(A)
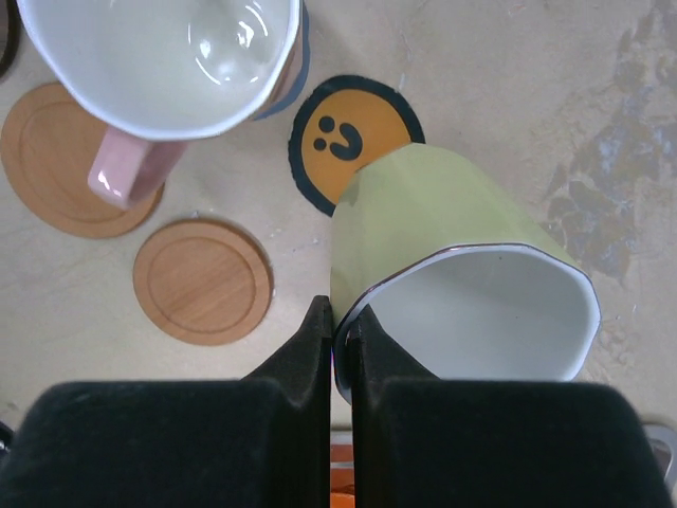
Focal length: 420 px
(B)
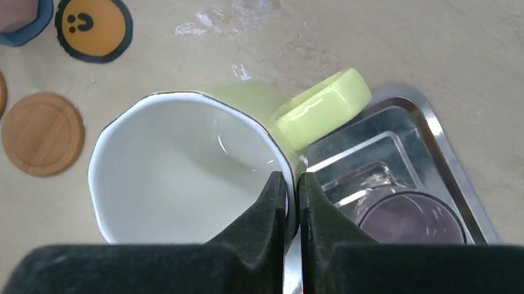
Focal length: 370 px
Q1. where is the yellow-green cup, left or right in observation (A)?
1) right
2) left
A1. 1) right

